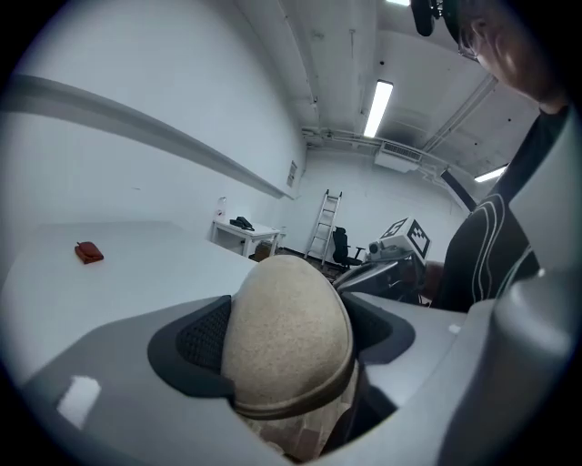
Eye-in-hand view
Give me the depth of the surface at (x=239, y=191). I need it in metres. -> 1.711
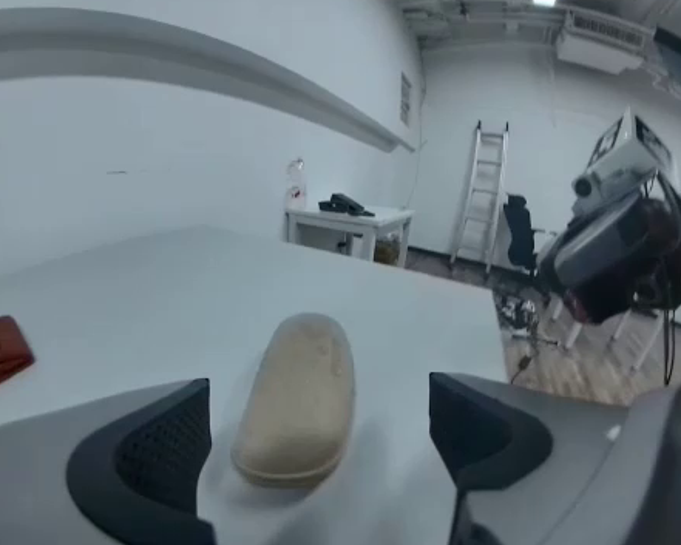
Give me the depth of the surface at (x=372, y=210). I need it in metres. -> 1.428
